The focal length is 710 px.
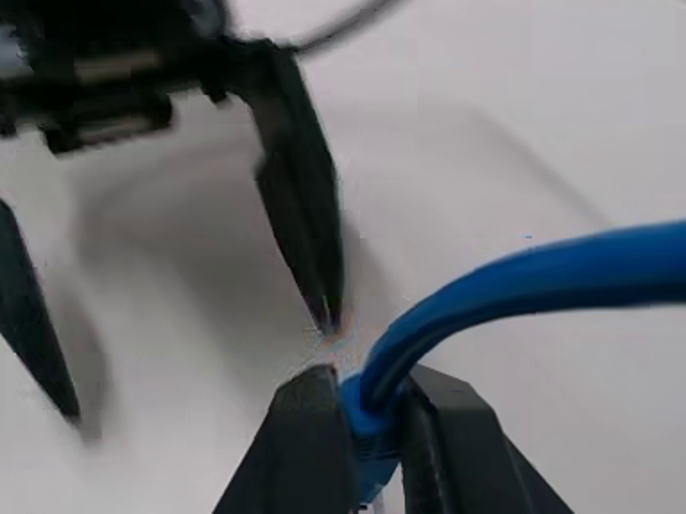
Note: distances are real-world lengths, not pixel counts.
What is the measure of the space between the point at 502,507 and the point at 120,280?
174 mm

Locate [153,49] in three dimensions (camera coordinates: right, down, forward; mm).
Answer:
(-46, -50, 175)

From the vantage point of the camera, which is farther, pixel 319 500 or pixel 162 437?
pixel 162 437

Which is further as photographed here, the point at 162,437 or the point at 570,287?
the point at 162,437

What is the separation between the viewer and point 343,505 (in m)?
0.065

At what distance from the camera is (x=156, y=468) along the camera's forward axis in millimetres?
177

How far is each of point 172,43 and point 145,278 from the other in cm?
7.5

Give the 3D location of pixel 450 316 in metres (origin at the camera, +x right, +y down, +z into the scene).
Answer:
(0.011, 0.006, 0.071)

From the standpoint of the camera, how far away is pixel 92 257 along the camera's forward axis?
222 mm

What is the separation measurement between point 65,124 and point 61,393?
0.225 ft

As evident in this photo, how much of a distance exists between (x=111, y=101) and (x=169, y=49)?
2.0cm

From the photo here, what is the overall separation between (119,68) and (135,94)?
10mm

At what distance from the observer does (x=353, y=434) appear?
8.7cm

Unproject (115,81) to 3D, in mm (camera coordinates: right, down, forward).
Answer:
(-57, -44, 177)

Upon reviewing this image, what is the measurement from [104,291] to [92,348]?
2.2cm

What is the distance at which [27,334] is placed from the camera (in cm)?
16.2

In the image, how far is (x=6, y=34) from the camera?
6.55 inches

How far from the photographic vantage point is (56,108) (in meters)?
0.174

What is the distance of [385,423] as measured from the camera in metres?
0.086

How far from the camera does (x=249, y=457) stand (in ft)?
0.239
